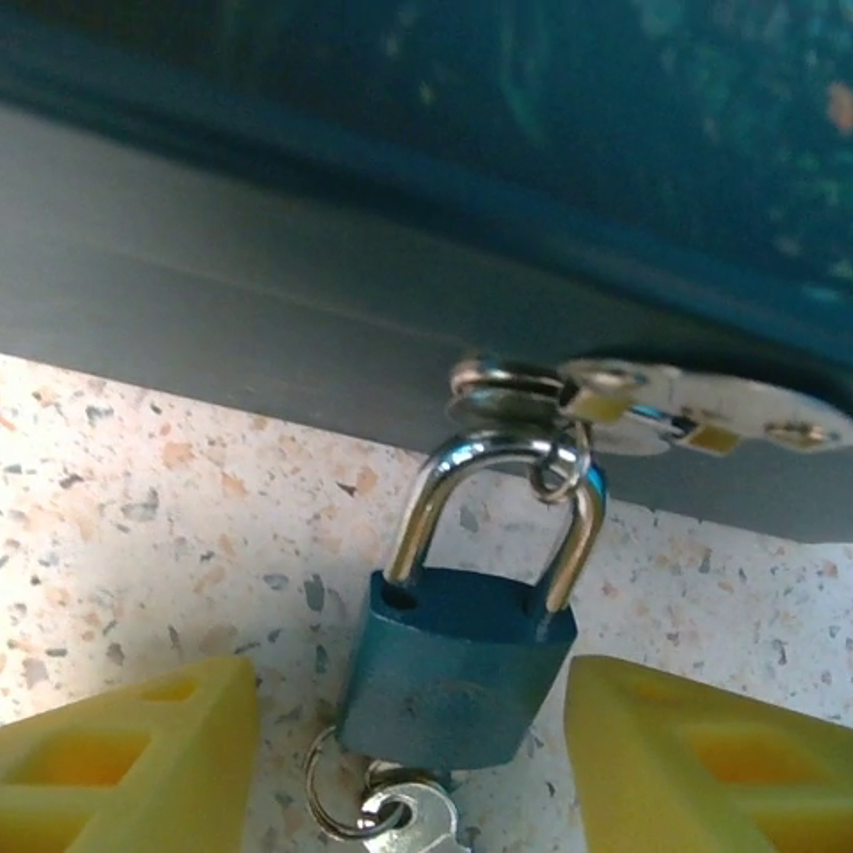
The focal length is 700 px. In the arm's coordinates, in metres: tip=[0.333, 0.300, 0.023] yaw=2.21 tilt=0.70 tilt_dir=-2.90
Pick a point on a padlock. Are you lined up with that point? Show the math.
Padlock: at (462, 649)
Where the gripper would land if lowered straight down: (410, 691)
Error right in the image ≈ 0.000 m
Error up in the image ≈ 0.007 m
Image right, in the arm's axes = (cos(yaw), sin(yaw)) = (cos(2.21), sin(2.21)) = (-0.597, 0.803)
Image up, in the arm's axes = (-sin(yaw), cos(yaw)) = (-0.803, -0.597)
Move = error right × image right + error up × image up = 0.000 × (-0.597, 0.803) + 0.007 × (-0.803, -0.597) = (-0.006, -0.004) m
New position = tip + move = (0.333, 0.300) + (-0.006, -0.004) = (0.327, 0.296) m
Length of the move = √((-0.006)² + (-0.004)²) = 0.007 m
Lined up (within 0.02 m)? 0.007 < 0.02, so yes
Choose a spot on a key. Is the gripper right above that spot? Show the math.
Key: at (430, 827)
Where the gripper would land if lowered straight down: (410, 691)
Error right in the image ≈ 0.005 m
Error up in the image ≈ -0.021 m
Image right, in the arm's axes = (cos(yaw), sin(yaw)) = (cos(2.21), sin(2.21)) = (-0.597, 0.803)
Image up, in the arm's axes = (-sin(yaw), cos(yaw)) = (-0.803, -0.597)
Move = error right × image right + error up × image up = 0.005 × (-0.597, 0.803) + (-0.021) × (-0.803, -0.597) = (0.014, 0.017) m
New position = tip + move = (0.333, 0.300) + (0.014, 0.017) = (0.347, 0.317) m
Length of the move = √(0.014² + 0.017²) = 0.022 m
Lined up (within 0.02 m)? 0.022 ≥ 0.02, so no
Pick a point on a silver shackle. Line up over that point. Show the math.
Silver shackle: at (523, 443)
Where the gripper would land if lowered straight down: (410, 691)
Error right in the image ≈ 0.001 m
Error up in the image ≈ 0.028 m
Image right, in the arm's axes = (cos(yaw), sin(yaw)) = (cos(2.21), sin(2.21)) = (-0.597, 0.803)
Image up, in the arm's axes = (-sin(yaw), cos(yaw)) = (-0.803, -0.597)
Move = error right × image right + error up × image up = 0.001 × (-0.597, 0.803) + 0.028 × (-0.803, -0.597) = (-0.023, -0.016) m
New position = tip + move = (0.333, 0.300) + (-0.023, -0.016) = (0.310, 0.284) m
Length of the move = √((-0.023)² + (-0.016)²) = 0.028 m
Lined up before the move (within 0.02 m)? 0.028 ≥ 0.02, so no
